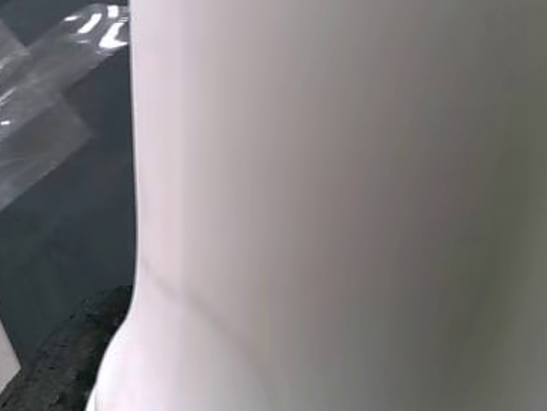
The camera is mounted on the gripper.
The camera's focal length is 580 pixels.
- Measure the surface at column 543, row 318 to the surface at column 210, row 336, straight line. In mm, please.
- 43 millimeters
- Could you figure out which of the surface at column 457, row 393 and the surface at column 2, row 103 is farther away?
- the surface at column 2, row 103
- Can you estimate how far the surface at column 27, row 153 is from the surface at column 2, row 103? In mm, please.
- 47 millimeters
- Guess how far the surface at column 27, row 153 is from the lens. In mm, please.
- 230 millimeters
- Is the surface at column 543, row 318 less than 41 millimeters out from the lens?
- no
